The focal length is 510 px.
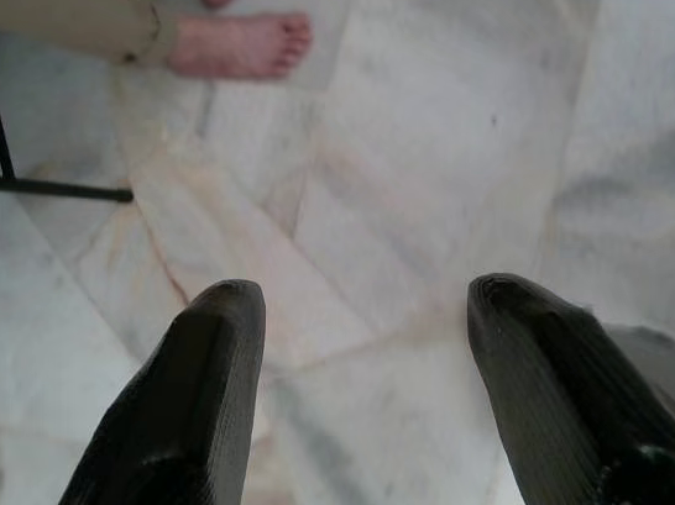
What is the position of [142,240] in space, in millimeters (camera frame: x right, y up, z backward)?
(-309, 20, -786)

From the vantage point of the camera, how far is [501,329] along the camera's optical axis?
8.2 centimetres

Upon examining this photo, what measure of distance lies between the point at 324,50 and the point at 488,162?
280 mm

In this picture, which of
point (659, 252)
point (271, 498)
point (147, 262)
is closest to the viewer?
point (659, 252)

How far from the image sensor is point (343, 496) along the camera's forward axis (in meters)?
0.630

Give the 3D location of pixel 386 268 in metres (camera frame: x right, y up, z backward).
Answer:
(0.063, -0.020, -0.642)

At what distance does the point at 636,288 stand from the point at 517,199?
0.165 metres

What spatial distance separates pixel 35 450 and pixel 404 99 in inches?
31.74

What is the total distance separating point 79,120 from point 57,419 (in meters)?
0.500

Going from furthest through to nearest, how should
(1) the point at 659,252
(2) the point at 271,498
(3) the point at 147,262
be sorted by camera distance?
1. (3) the point at 147,262
2. (2) the point at 271,498
3. (1) the point at 659,252

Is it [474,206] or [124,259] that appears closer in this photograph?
[474,206]

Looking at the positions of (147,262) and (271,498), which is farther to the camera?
(147,262)

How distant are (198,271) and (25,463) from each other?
1.506ft

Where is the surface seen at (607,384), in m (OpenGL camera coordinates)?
(0.033, -0.016, -0.061)

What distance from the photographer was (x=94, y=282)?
2.641ft

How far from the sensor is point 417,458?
611 millimetres

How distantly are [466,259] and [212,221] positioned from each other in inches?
14.35

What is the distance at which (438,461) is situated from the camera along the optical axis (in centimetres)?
60.5

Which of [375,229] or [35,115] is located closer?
[375,229]

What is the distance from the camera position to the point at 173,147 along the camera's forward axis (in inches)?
30.41

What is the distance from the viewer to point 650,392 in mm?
61

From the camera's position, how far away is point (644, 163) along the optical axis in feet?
1.894

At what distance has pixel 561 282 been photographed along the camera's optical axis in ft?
1.930
